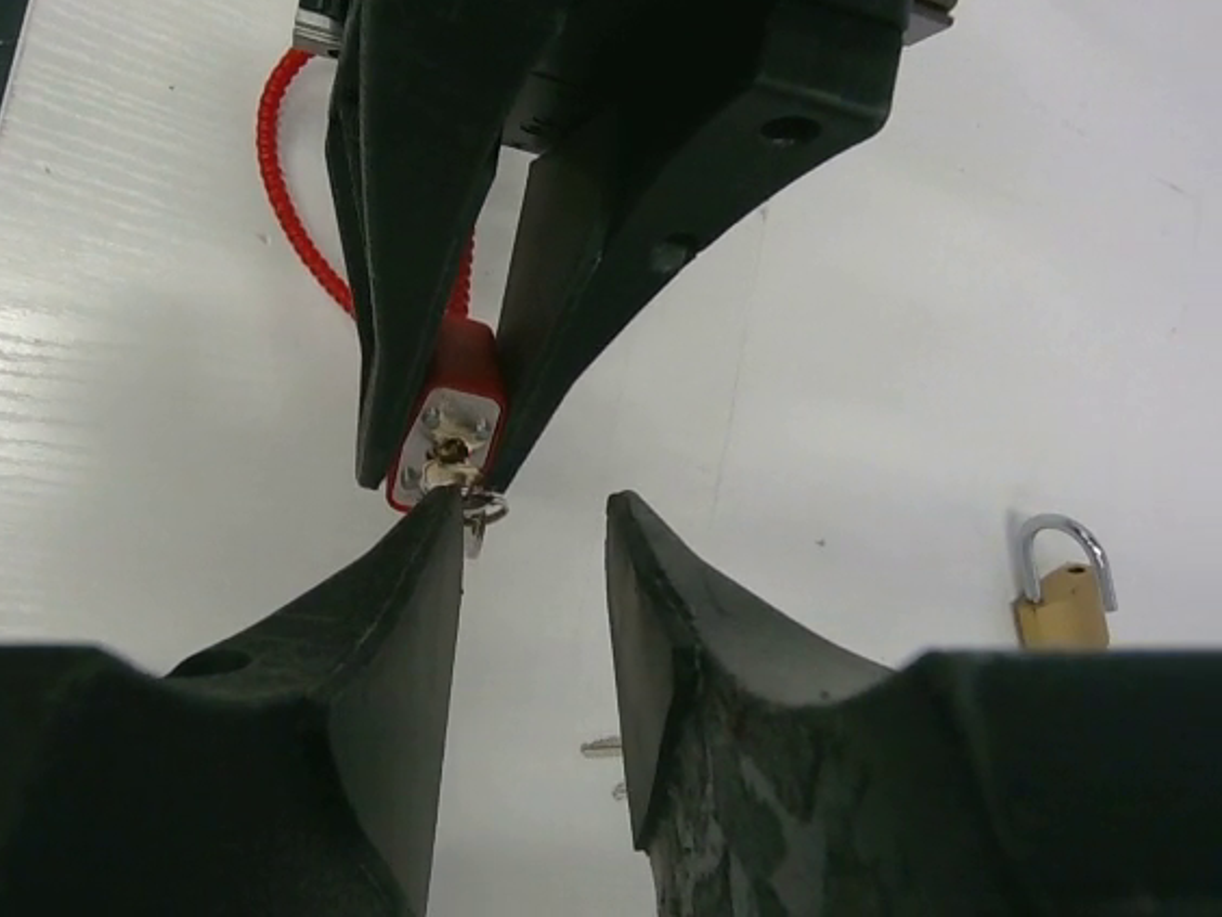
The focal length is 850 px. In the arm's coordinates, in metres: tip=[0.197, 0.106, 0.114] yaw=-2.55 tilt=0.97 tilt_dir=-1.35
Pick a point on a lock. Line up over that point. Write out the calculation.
Lock: at (1060, 608)
Where the gripper would land: (480, 500)
Offset right in the picture ~ 0.312 m
Offset up in the picture ~ -0.072 m
Picture right, in the arm's axes = (cos(yaw), sin(yaw)) = (cos(-2.55), sin(-2.55)) = (-0.830, -0.558)
Picture up, in the arm's axes = (-sin(yaw), cos(yaw)) = (0.558, -0.830)
Move = offset right * picture right + offset up * picture up = 0.312 * (-0.830, -0.558) + (-0.072) * (0.558, -0.830) = (-0.299, -0.114) m
New position = tip + move = (0.197, 0.106) + (-0.299, -0.114) = (-0.102, -0.008) m
Distance to move = sqrt((-0.299)**2 + (-0.114)**2) = 0.320 m
Lined up to begin with (within 0.02 m)? 0.320 >= 0.02, so no
